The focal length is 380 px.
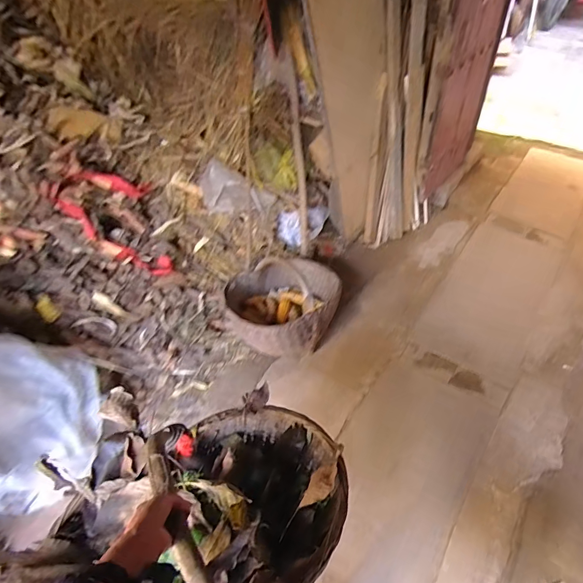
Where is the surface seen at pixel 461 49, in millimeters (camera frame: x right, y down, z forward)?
(673, -930, 1521)

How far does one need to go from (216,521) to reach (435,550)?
0.699 metres

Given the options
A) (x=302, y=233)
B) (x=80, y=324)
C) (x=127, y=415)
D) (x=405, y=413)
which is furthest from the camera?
(x=302, y=233)

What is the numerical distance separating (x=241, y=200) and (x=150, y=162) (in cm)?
42.5

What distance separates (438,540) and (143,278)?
1.437 m

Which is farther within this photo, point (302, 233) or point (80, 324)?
point (302, 233)

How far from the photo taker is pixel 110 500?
721mm

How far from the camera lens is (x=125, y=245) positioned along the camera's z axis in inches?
66.86

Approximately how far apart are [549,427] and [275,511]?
1078 millimetres

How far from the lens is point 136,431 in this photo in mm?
750

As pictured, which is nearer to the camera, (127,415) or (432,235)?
(127,415)

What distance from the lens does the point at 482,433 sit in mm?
1216

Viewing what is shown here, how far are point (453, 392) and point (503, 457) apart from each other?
0.937 ft

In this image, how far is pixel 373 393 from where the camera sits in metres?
1.374

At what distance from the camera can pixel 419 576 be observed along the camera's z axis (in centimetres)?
95.1

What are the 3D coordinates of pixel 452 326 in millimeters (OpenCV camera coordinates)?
(684, 151, 1513)

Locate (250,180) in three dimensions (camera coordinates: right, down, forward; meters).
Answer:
(-0.156, -0.468, 1.789)

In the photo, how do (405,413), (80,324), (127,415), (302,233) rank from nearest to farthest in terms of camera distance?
(127,415)
(405,413)
(80,324)
(302,233)

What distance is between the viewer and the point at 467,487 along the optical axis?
1088mm

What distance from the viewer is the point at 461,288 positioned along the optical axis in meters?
1.631

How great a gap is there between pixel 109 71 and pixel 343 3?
3.514 feet

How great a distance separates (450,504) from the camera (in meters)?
1.058
